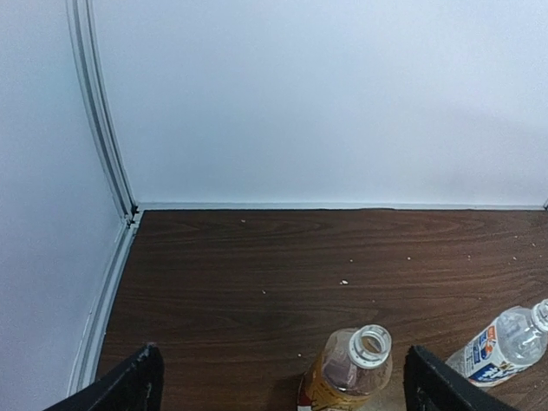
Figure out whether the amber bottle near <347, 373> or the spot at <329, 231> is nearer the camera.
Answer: amber bottle near <347, 373>
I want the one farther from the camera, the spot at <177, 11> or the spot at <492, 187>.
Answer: spot at <492, 187>
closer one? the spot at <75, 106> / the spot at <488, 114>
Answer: spot at <75, 106>
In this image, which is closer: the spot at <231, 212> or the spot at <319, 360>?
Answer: spot at <319, 360>
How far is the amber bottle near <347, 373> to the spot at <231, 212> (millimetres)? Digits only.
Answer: 403
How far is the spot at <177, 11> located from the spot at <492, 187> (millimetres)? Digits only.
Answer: 776
